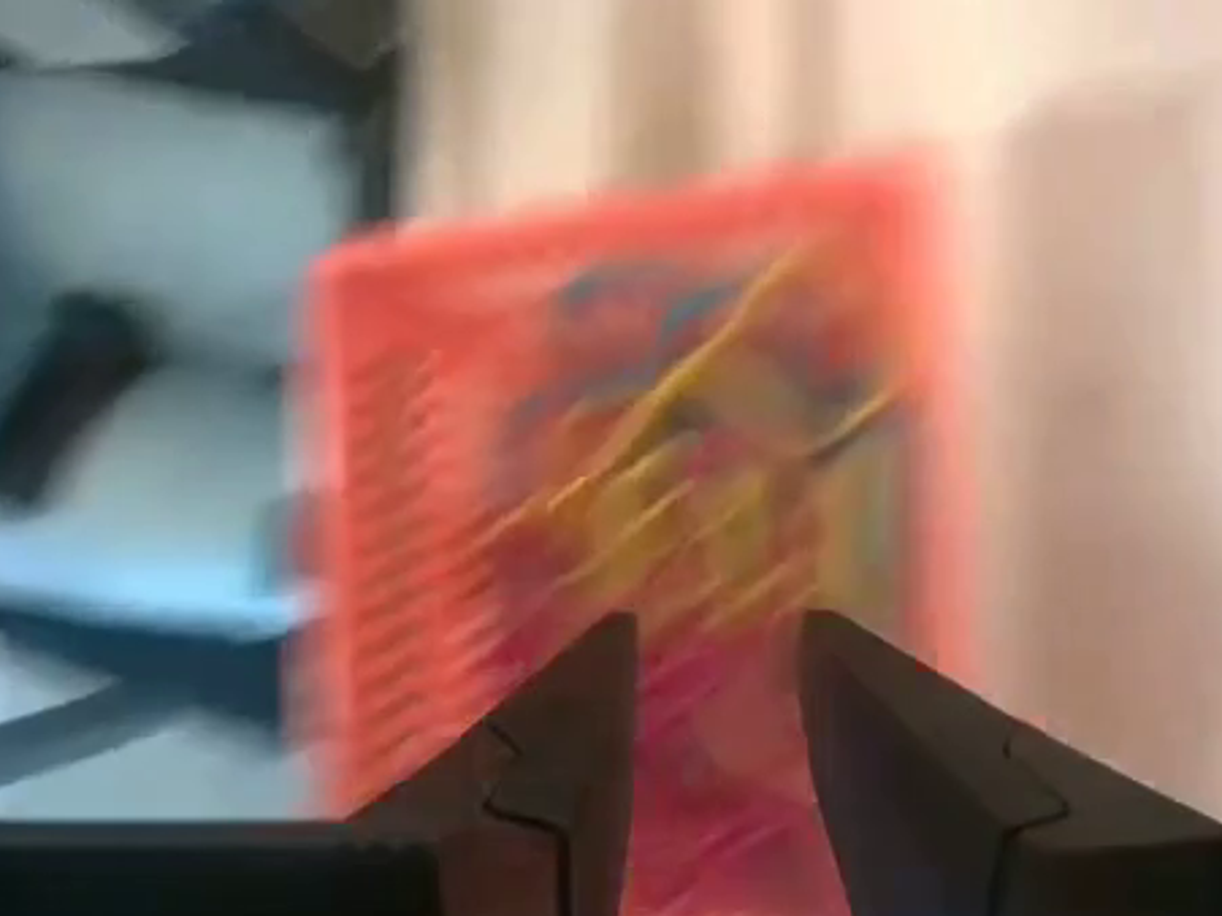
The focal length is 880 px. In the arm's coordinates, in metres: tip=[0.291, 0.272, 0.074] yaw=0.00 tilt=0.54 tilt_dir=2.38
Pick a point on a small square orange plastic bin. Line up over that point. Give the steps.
Small square orange plastic bin: pixel (638, 424)
Spot straight below the gripper: (827, 593)
Offset right in the image: about -0.041 m
Offset up in the image: about 0.035 m
Image right, in the arm's axes = (cos(yaw), sin(yaw)) = (cos(0.00), sin(0.00)) = (1.000, 0.000)
Image up, in the arm's axes = (-sin(yaw), cos(yaw)) = (0.000, 1.000)
Move = offset right * image right + offset up * image up = -0.041 * (1.000, 0.000) + 0.035 * (0.000, 1.000) = (-0.041, 0.035) m
Goal = tip + move = (0.291, 0.272) + (-0.041, 0.035) = (0.250, 0.307) m
Length of the move = sqrt((-0.041)^2 + 0.035^2) = 0.054 m
Lined up before the move (within 0.02 m)? 0.054 >= 0.02, so no
